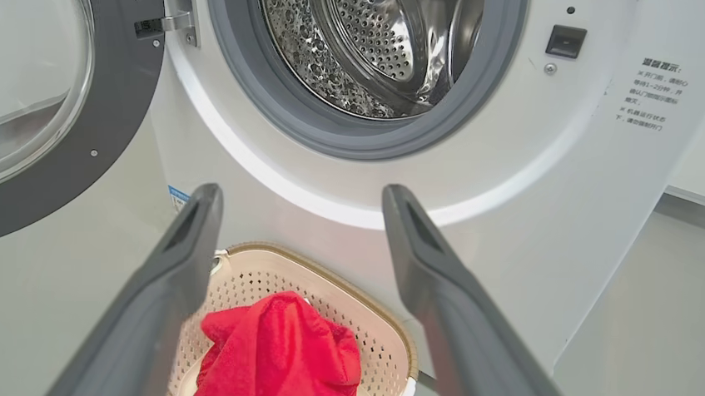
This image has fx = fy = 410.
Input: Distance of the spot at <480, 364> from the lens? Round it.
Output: 7 centimeters.
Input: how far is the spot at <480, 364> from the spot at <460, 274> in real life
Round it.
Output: 2 centimeters.
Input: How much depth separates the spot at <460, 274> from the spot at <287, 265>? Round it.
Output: 47 centimeters.
